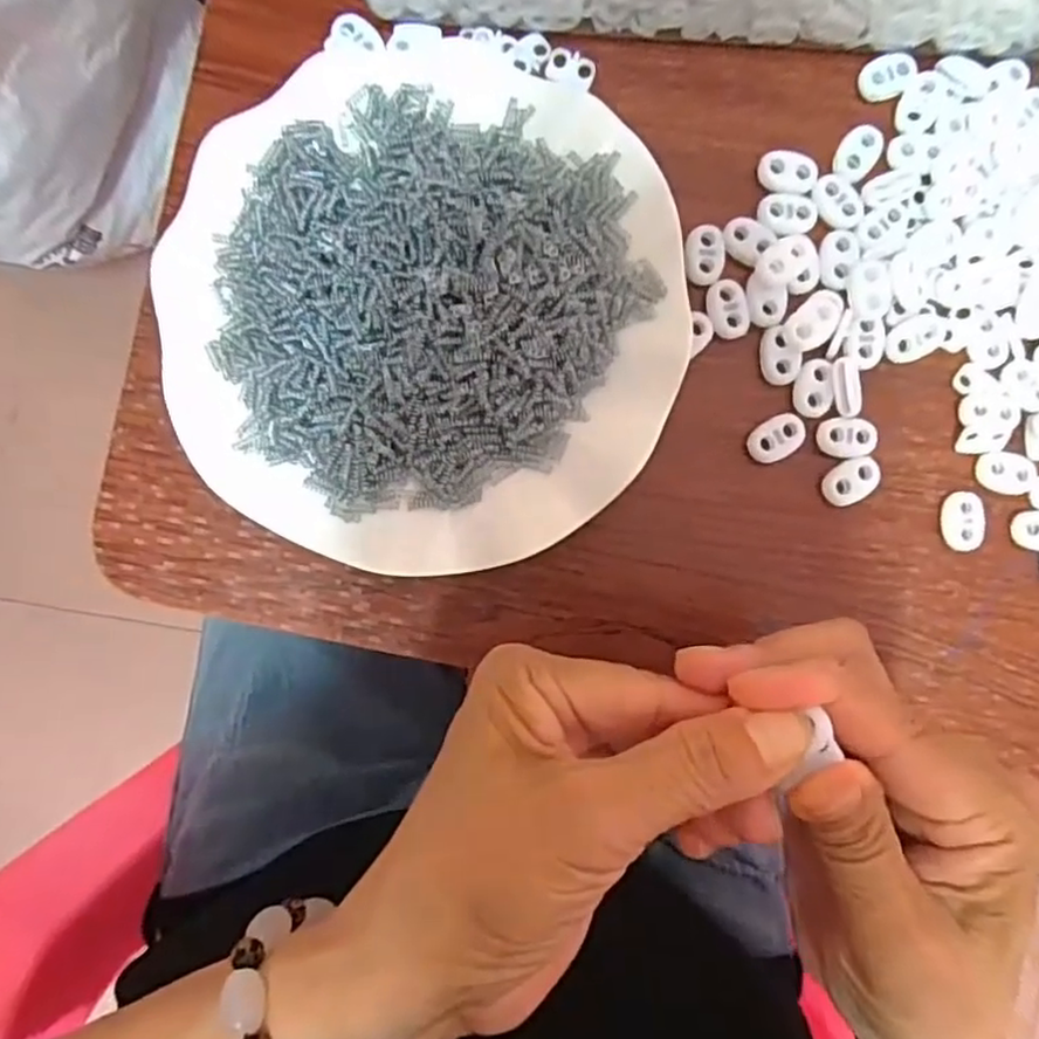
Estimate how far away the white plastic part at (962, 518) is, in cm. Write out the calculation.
Opposite edges: (962, 490), (962, 553)
Real size: about 2.4 cm
Size in the image = 553 - 490 = 63 px
Focal length: about 760 px
Depth = focal length * real size / size in the image = 760 * 2.4 / 63 = 29.0 cm
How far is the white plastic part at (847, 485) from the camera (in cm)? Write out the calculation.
Opposite edges: (822, 495), (879, 467)
Real size: about 2.5 cm
Size in the image = sqrt((879 - 822)^2 + (495 - 467)^2) = 64 px
Depth = focal length * real size / size in the image = 760 * 2.5 / 64 = 29.7 cm
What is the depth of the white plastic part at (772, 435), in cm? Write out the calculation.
Opposite edges: (748, 453), (804, 425)
Real size: about 2.5 cm
Size in the image = sqrt((804 - 748)^2 + (453 - 425)^2) = 63 px
Depth = focal length * real size / size in the image = 760 * 2.5 / 63 = 30.2 cm
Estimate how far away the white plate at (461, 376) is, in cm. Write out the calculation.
Opposite edges: (420, 27), (420, 578)
Real size: about 20.3 cm
Size in the image = 578 - 27 = 551 px
Depth = focal length * real size / size in the image = 760 * 20.3 / 551 = 28.0 cm
